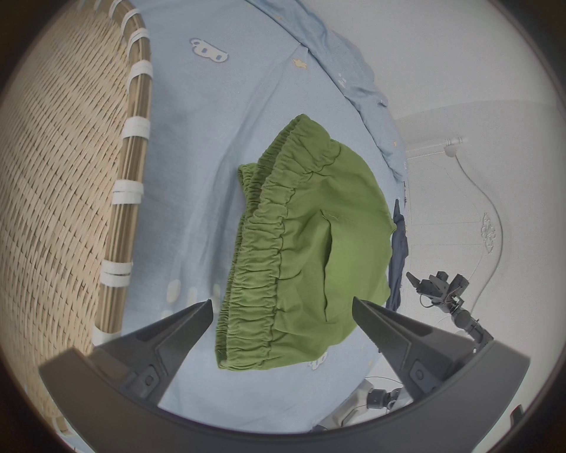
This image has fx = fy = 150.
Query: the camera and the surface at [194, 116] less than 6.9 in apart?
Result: Yep
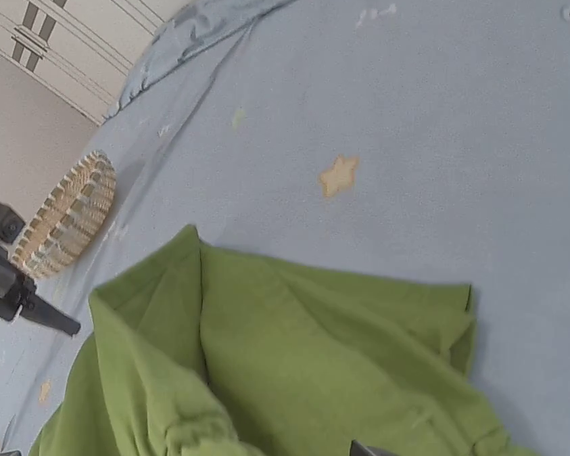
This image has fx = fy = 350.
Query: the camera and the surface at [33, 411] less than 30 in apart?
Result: Yep
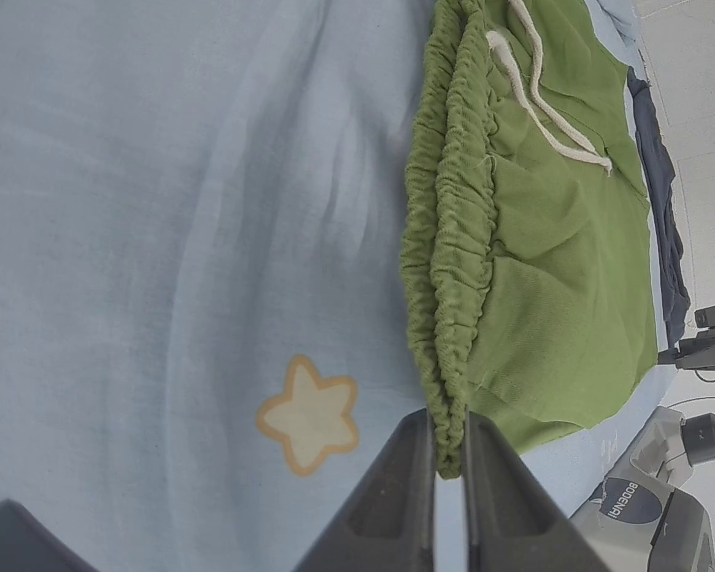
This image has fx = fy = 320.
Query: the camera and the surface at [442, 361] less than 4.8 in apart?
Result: Yep
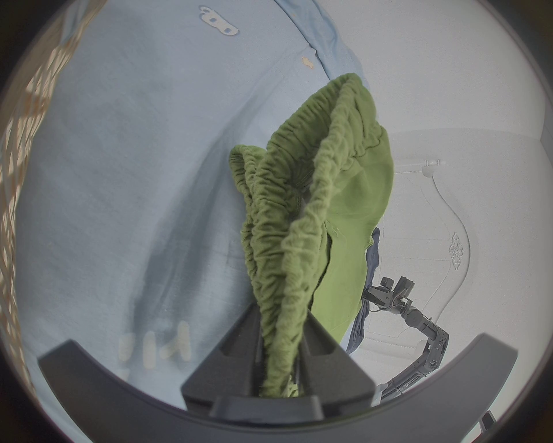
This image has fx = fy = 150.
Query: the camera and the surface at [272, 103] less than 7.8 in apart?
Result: Yep
